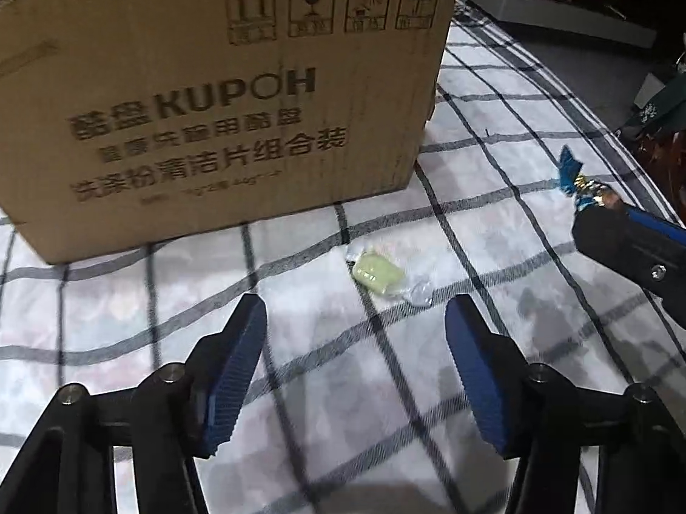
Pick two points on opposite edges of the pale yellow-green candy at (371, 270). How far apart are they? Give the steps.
True size: about 2.3 cm
Edges: (357, 260), (394, 286)
Size in the image = sqrt((394 - 357)^2 + (286 - 260)^2) = 45 px
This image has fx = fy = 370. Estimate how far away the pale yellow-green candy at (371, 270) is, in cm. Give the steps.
Depth = focal length * true size / size in the image = 370 * 2.3 / 45 = 18.9 cm
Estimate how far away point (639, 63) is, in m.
2.437
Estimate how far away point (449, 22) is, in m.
0.142
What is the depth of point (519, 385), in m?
0.073
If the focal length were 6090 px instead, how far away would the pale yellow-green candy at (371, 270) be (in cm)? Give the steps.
Depth = focal length * true size / size in the image = 6090 * 2.3 / 45 = 311.3 cm
